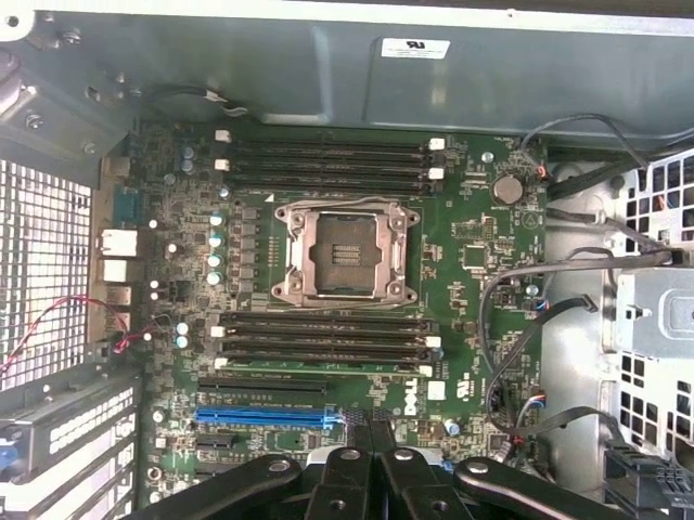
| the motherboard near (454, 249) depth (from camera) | 30.7 centimeters |
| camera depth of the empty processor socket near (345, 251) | 30.5 centimeters |
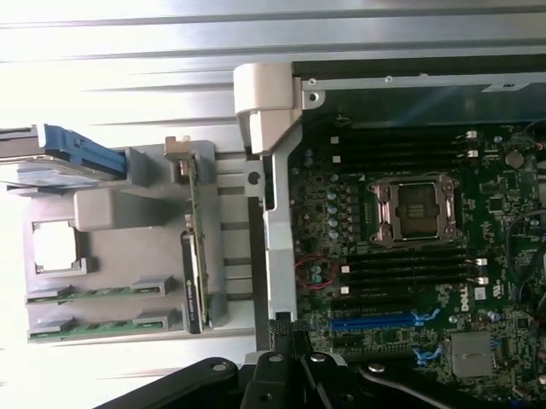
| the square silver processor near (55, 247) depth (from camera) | 35.1 centimeters |
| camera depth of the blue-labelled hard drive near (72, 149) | 24.0 centimeters |
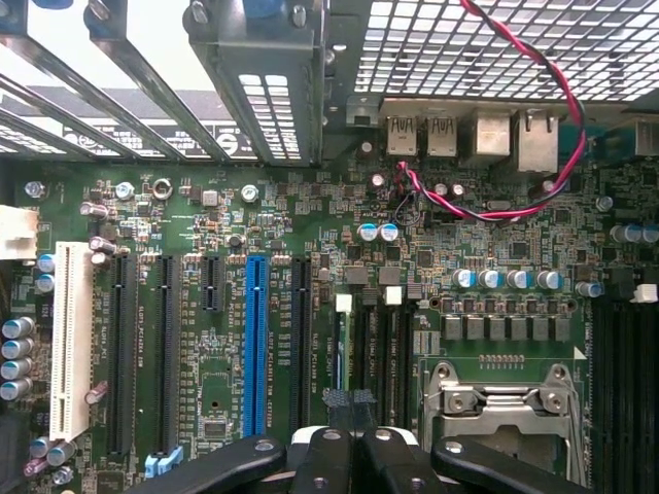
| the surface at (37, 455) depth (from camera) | 17.8 centimeters |
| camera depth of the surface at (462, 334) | 19.2 centimeters |
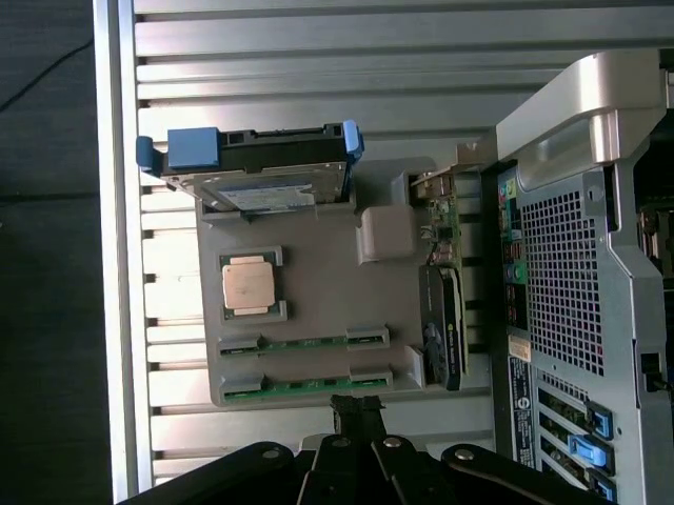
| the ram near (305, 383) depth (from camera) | 35.9 centimeters |
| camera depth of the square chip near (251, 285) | 35.3 centimeters |
